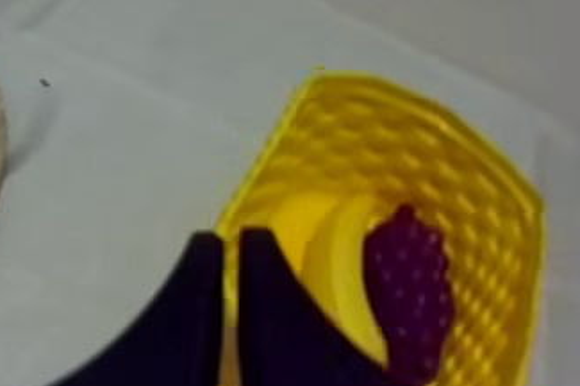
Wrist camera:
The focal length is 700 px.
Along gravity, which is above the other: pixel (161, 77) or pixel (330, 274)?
Pixel (330, 274)
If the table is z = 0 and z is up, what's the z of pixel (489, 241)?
5.7 cm
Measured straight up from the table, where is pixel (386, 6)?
2.5 cm
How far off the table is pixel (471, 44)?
2.9 cm
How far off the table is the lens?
36.5 cm
